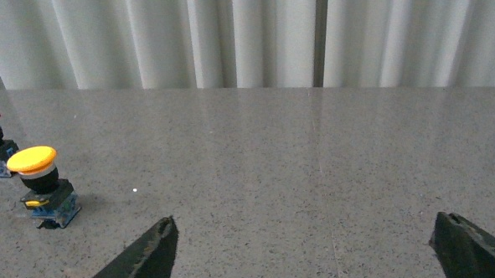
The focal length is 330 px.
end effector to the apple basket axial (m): no apple basket visible
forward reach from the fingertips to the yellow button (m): 0.174
